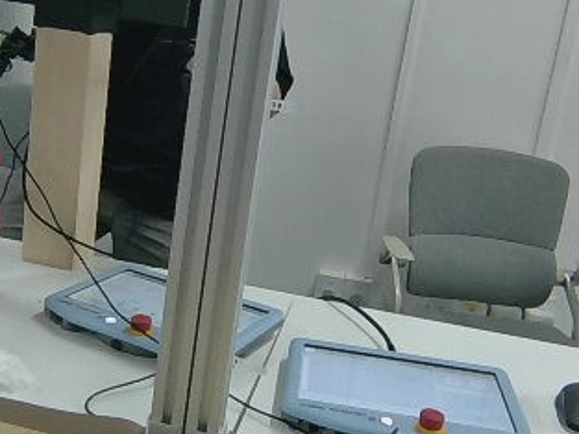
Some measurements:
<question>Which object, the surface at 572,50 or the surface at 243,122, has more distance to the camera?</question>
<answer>The surface at 572,50 is farther.</answer>
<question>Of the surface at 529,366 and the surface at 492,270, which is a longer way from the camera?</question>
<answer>It would be the surface at 492,270.</answer>
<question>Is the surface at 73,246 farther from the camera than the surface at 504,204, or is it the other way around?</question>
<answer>the surface at 504,204</answer>
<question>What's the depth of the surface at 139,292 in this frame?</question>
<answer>The surface at 139,292 sits about 129 centimetres away.</answer>
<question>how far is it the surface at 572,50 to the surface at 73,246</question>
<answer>Approximately 165 centimetres.</answer>
